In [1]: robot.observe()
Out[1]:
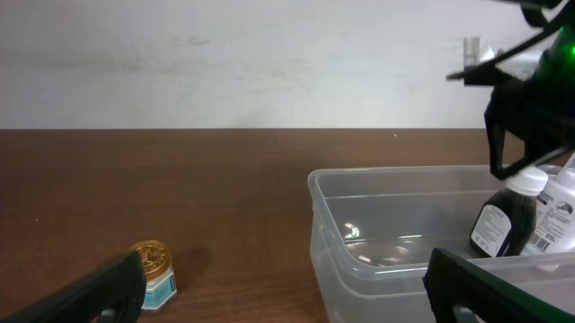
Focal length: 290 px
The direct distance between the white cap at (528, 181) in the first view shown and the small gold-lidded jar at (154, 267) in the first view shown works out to 0.359 m.
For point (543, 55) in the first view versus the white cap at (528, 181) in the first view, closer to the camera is point (543, 55) in the first view.
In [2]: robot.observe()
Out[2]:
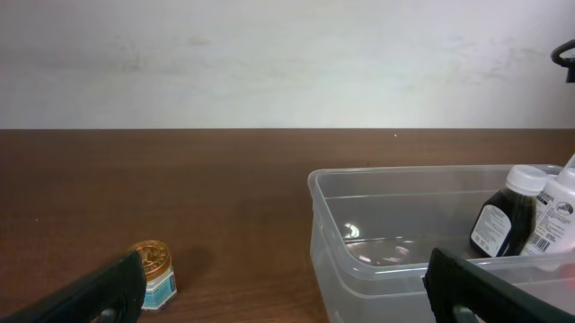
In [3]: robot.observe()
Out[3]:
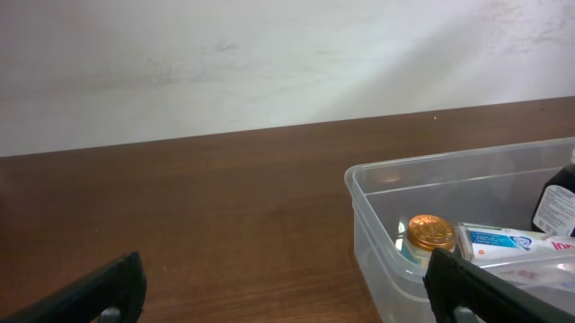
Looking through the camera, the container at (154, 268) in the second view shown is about 0.240 m away.
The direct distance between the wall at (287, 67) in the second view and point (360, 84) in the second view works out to 0.164 m.
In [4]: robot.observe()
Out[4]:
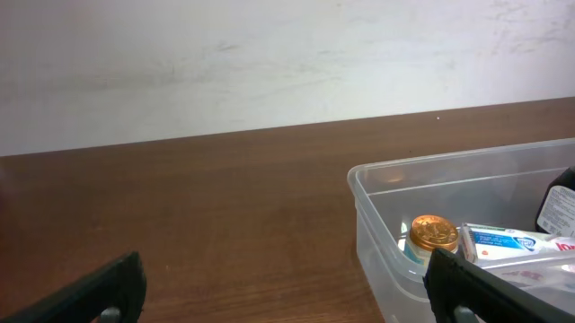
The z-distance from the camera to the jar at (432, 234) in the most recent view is 0.259 m.
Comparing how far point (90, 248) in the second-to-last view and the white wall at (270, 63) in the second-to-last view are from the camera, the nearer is point (90, 248) in the second-to-last view.
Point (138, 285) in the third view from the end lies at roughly 0.091 m from the camera.
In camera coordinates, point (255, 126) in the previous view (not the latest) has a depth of 0.622 m.
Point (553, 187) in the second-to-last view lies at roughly 0.284 m from the camera.
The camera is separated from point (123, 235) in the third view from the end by 0.333 m.
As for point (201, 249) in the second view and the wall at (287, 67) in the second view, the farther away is the wall at (287, 67) in the second view.
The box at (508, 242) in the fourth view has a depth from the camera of 0.264 m.
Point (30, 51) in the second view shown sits 0.488 m from the camera.
